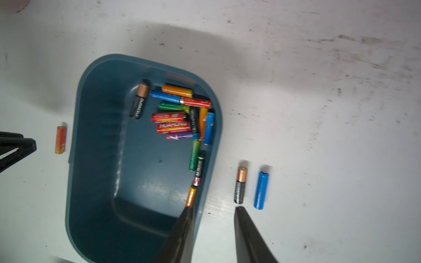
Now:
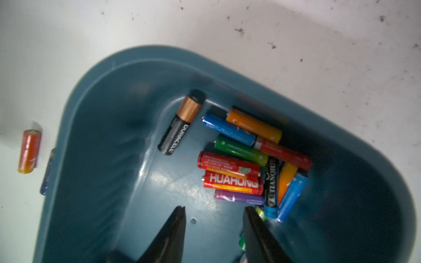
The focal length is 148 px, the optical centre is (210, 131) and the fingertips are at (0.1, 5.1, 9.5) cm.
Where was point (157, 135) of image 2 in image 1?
[128, 110]
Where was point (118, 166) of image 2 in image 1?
[109, 128]
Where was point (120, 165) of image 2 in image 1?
[110, 128]
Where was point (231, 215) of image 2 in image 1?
[179, 149]
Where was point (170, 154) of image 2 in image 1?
[137, 118]
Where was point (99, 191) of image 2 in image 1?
[97, 140]
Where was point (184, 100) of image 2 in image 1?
[139, 85]
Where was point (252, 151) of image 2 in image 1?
[180, 105]
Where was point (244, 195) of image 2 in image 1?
[181, 133]
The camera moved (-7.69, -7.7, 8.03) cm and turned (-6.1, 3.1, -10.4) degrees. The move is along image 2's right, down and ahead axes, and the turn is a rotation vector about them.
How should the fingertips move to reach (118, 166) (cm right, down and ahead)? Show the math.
In image 1: (109, 128)
Lens distortion: small
Without the rotation = (109, 128) rotated by (6.1, -3.1, 10.4) degrees = (99, 92)
Parallax in y = 92 − 166 = -74 px
Pixels from centre = 92 − 131 = -39 px
Depth = (focal length × move down − pixels from centre × move ahead) ÷ parallax = (148 × (-7.7) − (-39) × 8.03) ÷ (-74) = (-1139.6 − (-313.17)) ÷ (-74) = -826.43 ÷ (-74) = 11.2 cm
Right of the camera ≈ -7.0 cm
Down from the camera ≈ 2.5 cm
Offset = (right, down, depth) − fingertips = (-7.0, 2.5, 11.2) − (0.1, 5.1, 9.5) = (-7.1, -2.6, 1.7) cm
Would the fingertips close on that exact spot? no
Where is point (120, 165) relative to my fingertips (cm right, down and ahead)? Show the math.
In image 1: (110, 128)
Lens distortion: small
Without the rotation = (110, 128) rotated by (6.1, -3.1, 10.4) degrees = (100, 92)
Parallax in y = 92 − 165 = -73 px
Pixels from centre = 92 − 131 = -39 px
Depth = (focal length × move down − pixels from centre × move ahead) ÷ parallax = (148 × (-7.7) − (-39) × 8.03) ÷ (-73) = (-1139.6 − (-313.17)) ÷ (-73) = -826.43 ÷ (-73) = 11.3 cm
Right of the camera ≈ -6.8 cm
Down from the camera ≈ 2.4 cm
Offset = (right, down, depth) − fingertips = (-6.8, 2.4, 11.3) − (0.1, 5.1, 9.5) = (-6.9, -2.7, 1.8) cm
Would the fingertips close on that exact spot? no
